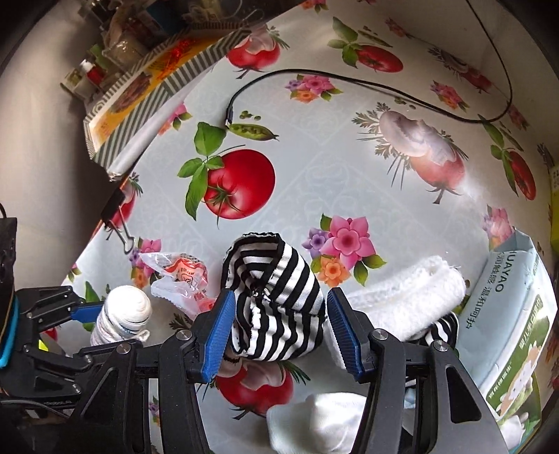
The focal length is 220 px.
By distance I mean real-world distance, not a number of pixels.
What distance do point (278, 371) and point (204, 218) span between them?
142 millimetres

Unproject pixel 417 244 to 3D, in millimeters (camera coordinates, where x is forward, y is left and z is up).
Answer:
(143, -108, -5)

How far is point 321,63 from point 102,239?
0.354 meters

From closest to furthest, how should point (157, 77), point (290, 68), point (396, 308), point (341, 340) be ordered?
point (341, 340)
point (396, 308)
point (290, 68)
point (157, 77)

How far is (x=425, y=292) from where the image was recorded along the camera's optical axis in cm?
11.1

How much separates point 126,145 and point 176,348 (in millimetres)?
316

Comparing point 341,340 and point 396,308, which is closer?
point 341,340

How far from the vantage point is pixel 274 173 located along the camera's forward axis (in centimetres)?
17.7

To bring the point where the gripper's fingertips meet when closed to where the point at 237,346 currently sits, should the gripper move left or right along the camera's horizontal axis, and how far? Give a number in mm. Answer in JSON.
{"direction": "left", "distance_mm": 27}

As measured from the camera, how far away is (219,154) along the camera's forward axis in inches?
7.59

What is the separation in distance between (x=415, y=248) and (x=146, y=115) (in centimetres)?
37.1

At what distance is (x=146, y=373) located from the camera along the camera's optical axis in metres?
0.061

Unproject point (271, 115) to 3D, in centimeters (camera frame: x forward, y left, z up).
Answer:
(19.1, 0.7, 12.2)

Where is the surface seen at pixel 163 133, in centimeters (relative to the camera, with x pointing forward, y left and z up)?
(21.0, 14.0, 12.5)

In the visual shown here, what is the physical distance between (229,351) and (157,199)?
6.52 inches

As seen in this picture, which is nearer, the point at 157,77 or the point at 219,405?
the point at 219,405

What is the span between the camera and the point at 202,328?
84 millimetres

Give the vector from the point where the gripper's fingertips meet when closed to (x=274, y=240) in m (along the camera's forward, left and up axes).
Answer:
(0.003, 0.004, 0.034)

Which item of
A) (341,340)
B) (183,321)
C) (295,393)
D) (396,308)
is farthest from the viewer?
(183,321)

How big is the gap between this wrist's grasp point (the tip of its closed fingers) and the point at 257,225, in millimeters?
65

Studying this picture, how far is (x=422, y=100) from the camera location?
166mm

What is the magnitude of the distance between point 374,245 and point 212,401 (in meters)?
0.194

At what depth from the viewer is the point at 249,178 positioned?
0.181 meters

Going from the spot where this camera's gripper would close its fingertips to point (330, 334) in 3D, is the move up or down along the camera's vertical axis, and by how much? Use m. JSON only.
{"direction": "down", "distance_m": 0.024}

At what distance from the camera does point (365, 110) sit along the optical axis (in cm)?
17.4

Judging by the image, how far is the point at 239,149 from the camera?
189 mm

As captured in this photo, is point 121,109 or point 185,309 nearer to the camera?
point 185,309
